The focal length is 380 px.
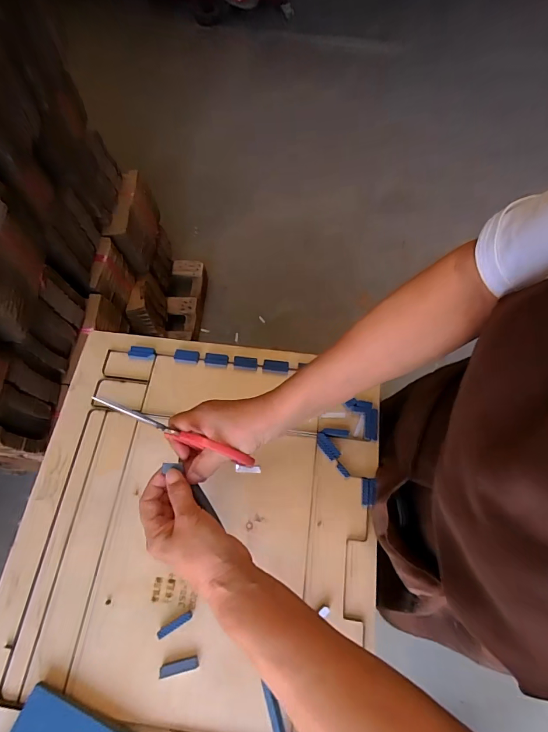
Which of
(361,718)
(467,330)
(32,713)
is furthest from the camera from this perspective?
(32,713)

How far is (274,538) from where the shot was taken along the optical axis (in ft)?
1.634

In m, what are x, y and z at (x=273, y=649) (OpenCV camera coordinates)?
(0.000, 0.215, 0.287)

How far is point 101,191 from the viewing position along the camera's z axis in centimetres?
110.7

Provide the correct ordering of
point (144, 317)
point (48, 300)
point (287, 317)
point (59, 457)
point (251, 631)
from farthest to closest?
point (287, 317) > point (144, 317) > point (48, 300) > point (59, 457) > point (251, 631)

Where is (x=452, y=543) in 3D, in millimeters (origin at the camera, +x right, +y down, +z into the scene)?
(135, 134, 286)

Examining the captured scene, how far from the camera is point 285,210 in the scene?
6.411ft

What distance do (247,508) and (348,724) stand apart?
276 millimetres

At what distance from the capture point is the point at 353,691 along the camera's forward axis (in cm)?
27.0

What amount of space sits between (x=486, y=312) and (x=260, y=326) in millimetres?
1241

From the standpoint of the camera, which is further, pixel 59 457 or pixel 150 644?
pixel 59 457

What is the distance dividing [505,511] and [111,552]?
0.480m

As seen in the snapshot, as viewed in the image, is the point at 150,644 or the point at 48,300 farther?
the point at 48,300

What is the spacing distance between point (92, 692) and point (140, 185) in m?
1.241

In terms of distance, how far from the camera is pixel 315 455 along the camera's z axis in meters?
0.537

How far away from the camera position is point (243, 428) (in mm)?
372

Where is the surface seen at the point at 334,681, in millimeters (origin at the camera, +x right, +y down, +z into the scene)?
(44, 229, 274)

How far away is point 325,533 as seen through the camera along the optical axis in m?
0.498

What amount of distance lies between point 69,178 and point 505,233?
1011 millimetres

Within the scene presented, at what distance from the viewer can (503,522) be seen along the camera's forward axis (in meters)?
0.220

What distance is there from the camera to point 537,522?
0.197 m

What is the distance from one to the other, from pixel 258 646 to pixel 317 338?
1.277 meters
